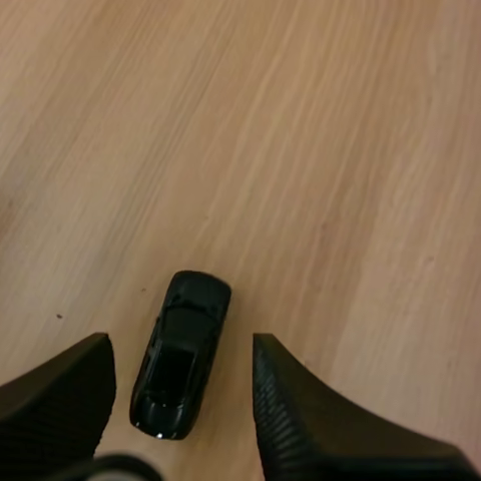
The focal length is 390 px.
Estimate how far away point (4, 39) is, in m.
0.22
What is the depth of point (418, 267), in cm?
18.5
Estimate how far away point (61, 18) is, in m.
0.22
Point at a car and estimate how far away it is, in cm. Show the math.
Location: (171, 380)
Opposite edges: (155, 436), (202, 272)
Apparent size = √((202 − 155)² + (436 − 272)²) = 171 px
Real size ≈ 6.7 cm
Depth = focal length × real size ÷ apparent size = 390 × 6.7 ÷ 171 = 15.3 cm
